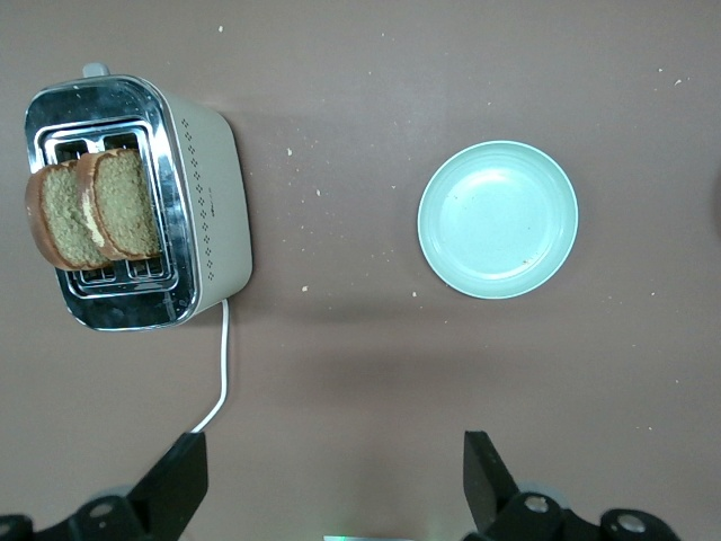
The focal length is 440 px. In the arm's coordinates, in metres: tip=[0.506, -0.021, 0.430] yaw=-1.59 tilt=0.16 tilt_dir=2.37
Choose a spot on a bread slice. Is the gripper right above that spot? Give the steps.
Bread slice: at (114, 196)
Where the gripper would land: (391, 255)
Offset right in the picture ≈ -0.244 m
Offset up in the picture ≈ 0.088 m
Picture right, in the arm's axes = (cos(yaw), sin(yaw)) = (cos(-1.59), sin(-1.59)) = (-0.019, -1.000)
Picture up, in the arm's axes = (-sin(yaw), cos(yaw)) = (1.000, -0.019)
Move = offset right × picture right + offset up × picture up = -0.244 × (-0.019, -1.000) + 0.088 × (1.000, -0.019) = (0.093, 0.242) m
Goal = tip + move = (0.506, -0.021) + (0.093, 0.242) = (0.599, 0.221) m
Length of the move = √(0.093² + 0.242²) = 0.259 m
Lined up (within 0.02 m)? 0.259 ≥ 0.02, so no
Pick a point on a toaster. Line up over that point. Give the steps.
Toaster: at (101, 112)
Where the gripper would land: (391, 255)
Offset right in the picture ≈ -0.261 m
Offset up in the picture ≈ 0.166 m
Picture right, in the arm's axes = (cos(yaw), sin(yaw)) = (cos(-1.59), sin(-1.59)) = (-0.019, -1.000)
Picture up, in the arm's axes = (-sin(yaw), cos(yaw)) = (1.000, -0.019)
Move = offset right × picture right + offset up × picture up = -0.261 × (-0.019, -1.000) + 0.166 × (1.000, -0.019) = (0.171, 0.258) m
Goal = tip + move = (0.506, -0.021) + (0.171, 0.258) = (0.677, 0.237) m
Length of the move = √(0.171² + 0.258²) = 0.310 m
Lined up before the move (within 0.02 m)? 0.310 ≥ 0.02, so no
